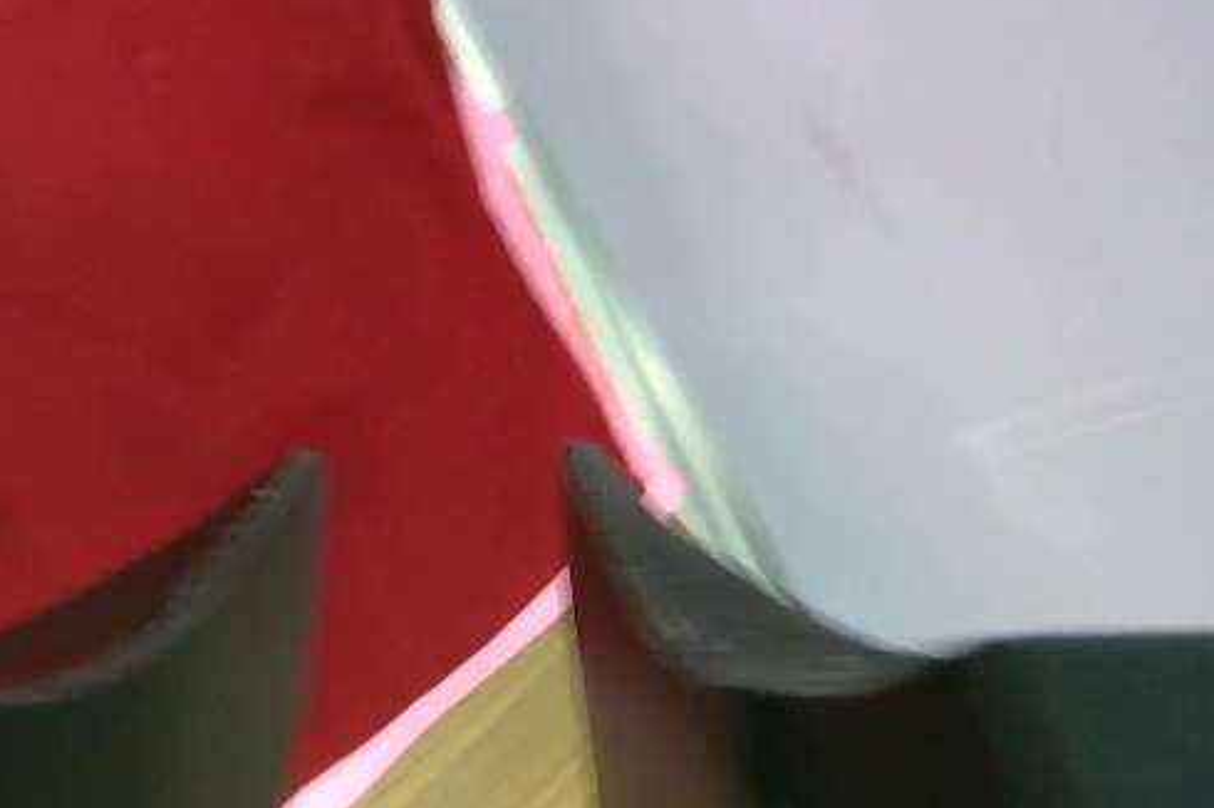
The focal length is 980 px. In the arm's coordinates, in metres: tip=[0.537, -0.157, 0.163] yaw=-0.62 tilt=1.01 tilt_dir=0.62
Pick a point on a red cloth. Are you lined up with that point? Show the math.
Red cloth: at (80, 211)
Where the gripper would land, going straight down: (263, 447)
Gap right in the image: about -0.043 m
Gap up in the image: about 0.054 m
Image right, in the arm's axes = (cos(yaw), sin(yaw)) = (cos(-0.62), sin(-0.62)) = (0.814, -0.581)
Image up, in the arm's axes = (-sin(yaw), cos(yaw)) = (0.581, 0.814)
Move = gap right * image right + gap up * image up = -0.043 * (0.814, -0.581) + 0.054 * (0.581, 0.814) = (-0.004, 0.069) m
New position = tip + move = (0.537, -0.157) + (-0.004, 0.069) = (0.533, -0.088) m
Distance to move = sqrt((-0.004)^2 + 0.069^2) = 0.069 m
Lined up (within 0.02 m)? 0.069 >= 0.02, so no
